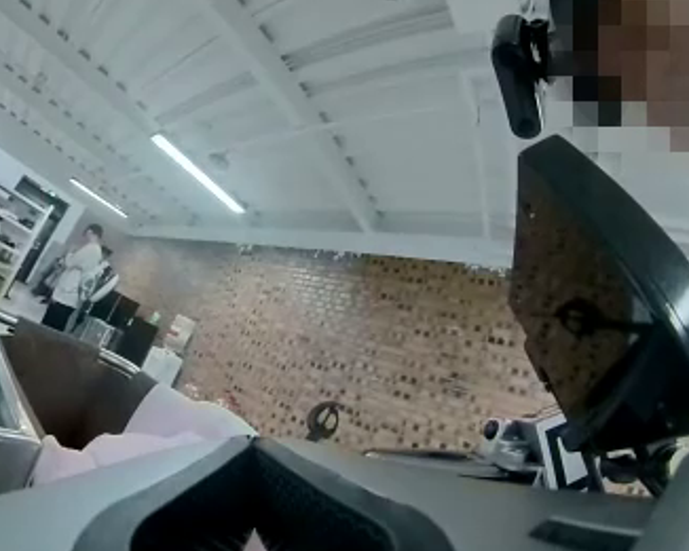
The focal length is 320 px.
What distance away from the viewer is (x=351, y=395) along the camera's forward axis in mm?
2371

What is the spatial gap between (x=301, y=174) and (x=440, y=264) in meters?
1.443

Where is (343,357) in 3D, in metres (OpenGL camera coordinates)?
(0.004, -0.659, -2.548)

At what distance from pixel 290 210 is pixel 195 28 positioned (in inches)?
83.58

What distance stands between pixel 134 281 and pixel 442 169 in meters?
4.729

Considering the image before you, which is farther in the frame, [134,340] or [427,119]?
[134,340]

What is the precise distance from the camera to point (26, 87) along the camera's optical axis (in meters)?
2.199

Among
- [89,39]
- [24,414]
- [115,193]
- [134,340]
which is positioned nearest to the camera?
[24,414]

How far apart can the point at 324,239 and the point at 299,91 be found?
1.538m

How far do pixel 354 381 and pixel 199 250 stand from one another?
2.863 meters

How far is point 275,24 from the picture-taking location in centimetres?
153.1

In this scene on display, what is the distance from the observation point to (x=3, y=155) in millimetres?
2667

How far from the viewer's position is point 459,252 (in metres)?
2.583

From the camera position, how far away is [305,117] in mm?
2010

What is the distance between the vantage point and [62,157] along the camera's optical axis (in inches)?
133.09

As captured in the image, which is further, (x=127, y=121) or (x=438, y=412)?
(x=127, y=121)

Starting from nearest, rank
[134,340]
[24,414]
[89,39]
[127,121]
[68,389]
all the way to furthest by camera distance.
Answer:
[24,414] → [68,389] → [89,39] → [127,121] → [134,340]

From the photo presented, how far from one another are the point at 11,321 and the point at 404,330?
2382mm

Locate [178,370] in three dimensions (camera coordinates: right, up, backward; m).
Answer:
(-1.772, -1.072, -3.086)

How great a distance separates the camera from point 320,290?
2.947 m

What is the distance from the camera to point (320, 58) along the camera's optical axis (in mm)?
1707

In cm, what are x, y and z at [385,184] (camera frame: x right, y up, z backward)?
(35.9, 75.4, -267.1)

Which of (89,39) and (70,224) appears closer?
(89,39)
